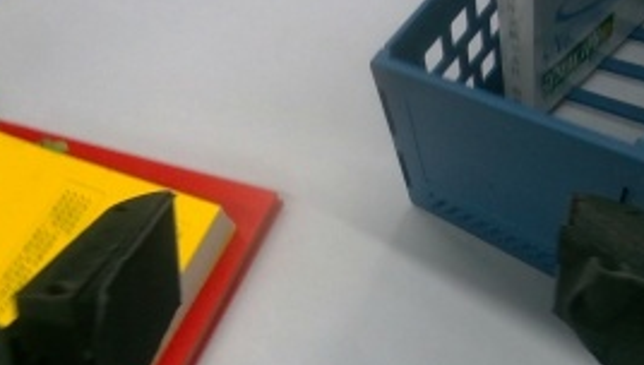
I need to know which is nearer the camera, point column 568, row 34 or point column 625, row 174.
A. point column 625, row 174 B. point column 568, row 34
A
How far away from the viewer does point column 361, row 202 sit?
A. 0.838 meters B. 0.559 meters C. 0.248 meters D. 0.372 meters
C
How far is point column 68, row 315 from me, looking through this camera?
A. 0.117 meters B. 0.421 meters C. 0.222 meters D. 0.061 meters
D
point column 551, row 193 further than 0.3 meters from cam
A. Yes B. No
B
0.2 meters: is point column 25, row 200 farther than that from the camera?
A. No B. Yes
B
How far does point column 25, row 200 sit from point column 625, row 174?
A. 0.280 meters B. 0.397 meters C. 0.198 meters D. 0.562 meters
A
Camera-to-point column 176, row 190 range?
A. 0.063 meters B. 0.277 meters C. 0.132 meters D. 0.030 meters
B
